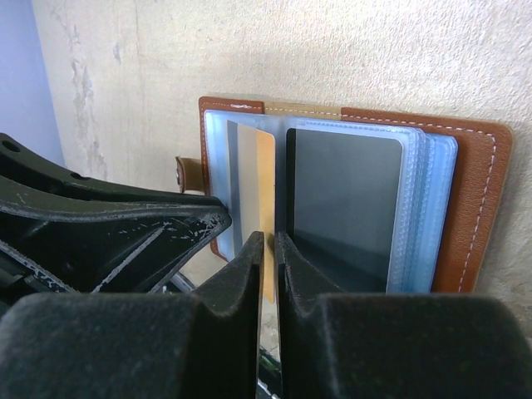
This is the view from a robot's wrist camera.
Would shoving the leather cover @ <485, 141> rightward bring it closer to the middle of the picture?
no
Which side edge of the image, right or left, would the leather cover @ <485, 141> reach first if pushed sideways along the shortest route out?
right
